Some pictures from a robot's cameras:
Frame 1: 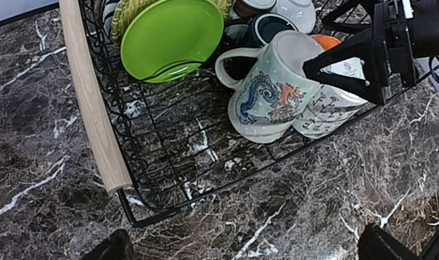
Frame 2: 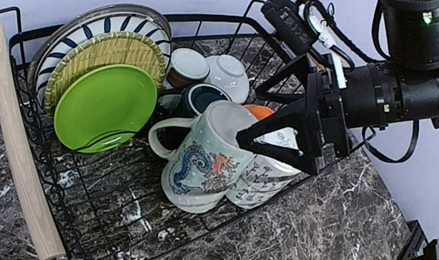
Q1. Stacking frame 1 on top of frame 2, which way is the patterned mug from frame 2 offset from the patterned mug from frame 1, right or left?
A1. Left.

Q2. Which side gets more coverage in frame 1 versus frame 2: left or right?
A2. Left.

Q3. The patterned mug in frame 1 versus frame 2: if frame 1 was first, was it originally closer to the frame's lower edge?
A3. No.

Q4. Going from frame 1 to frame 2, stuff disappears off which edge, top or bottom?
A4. Bottom.

